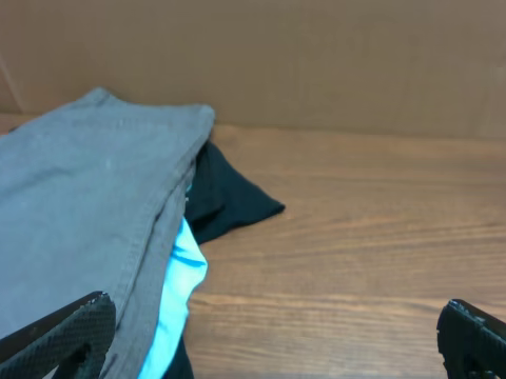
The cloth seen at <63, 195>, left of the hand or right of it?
left
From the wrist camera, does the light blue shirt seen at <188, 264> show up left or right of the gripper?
left
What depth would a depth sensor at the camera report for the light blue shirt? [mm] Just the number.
320
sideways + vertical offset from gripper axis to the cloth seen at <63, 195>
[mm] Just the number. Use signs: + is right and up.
(-213, -80)
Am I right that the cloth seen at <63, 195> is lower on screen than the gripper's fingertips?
no
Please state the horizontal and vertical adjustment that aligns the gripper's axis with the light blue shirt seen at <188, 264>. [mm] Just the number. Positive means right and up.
(-85, -131)
